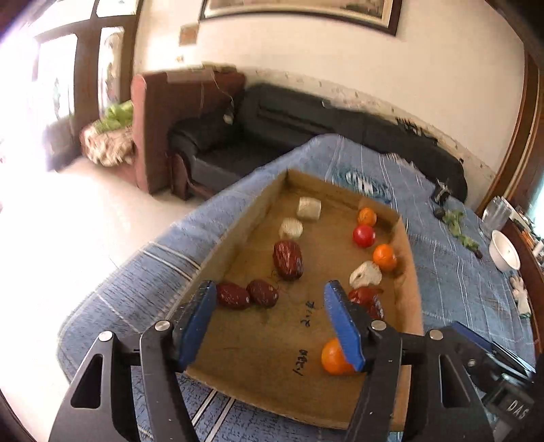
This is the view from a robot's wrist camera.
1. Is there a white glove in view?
nope
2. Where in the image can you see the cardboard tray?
(258, 353)
